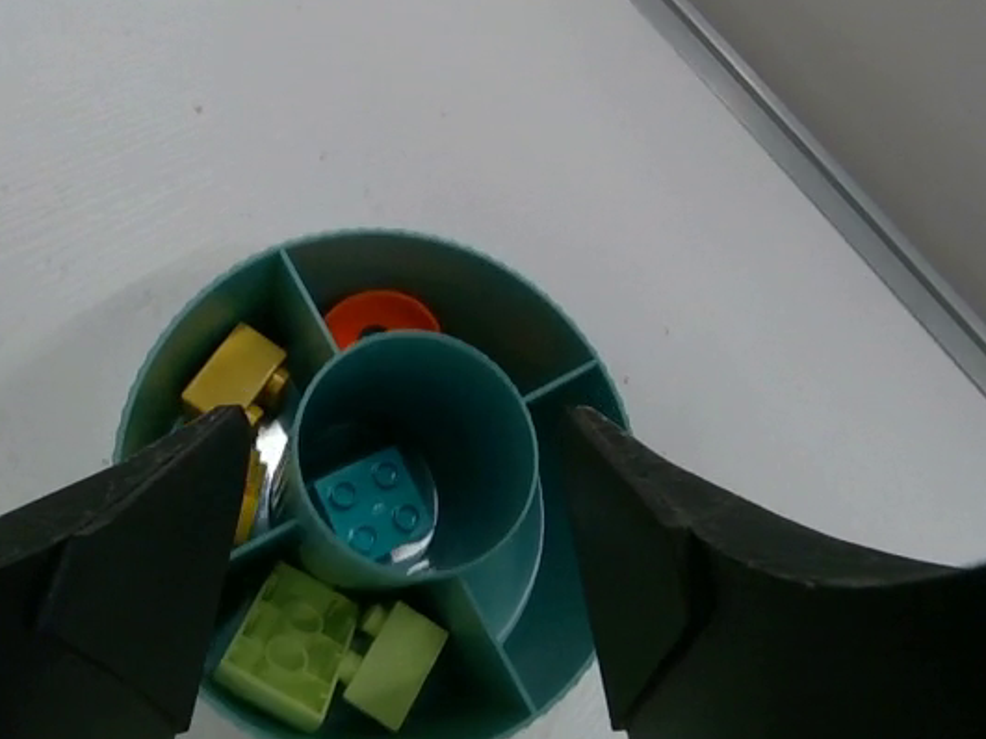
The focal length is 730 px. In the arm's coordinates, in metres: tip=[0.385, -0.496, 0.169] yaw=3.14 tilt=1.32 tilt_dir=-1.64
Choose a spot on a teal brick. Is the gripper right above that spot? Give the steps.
Teal brick: pixel (376, 502)
Where the gripper would land: (333, 511)
Error right in the picture ≈ 0.014 m
Error up in the picture ≈ 0.004 m
Picture right, in the arm's axes = (cos(yaw), sin(yaw)) = (cos(3.14), sin(3.14)) = (-1.000, 0.002)
Picture up, in the arm's axes = (-sin(yaw), cos(yaw)) = (-0.002, -1.000)
Move = error right × picture right + error up × picture up = 0.014 × (-1.000, 0.002) + 0.004 × (-0.002, -1.000) = (-0.014, -0.004) m
Goal = tip + move = (0.385, -0.496) + (-0.014, -0.004) = (0.371, -0.500) m
Distance to move = √((-0.014)² + (-0.004)²) = 0.015 m
Lined up (within 0.02 m)? 0.015 < 0.02, so yes
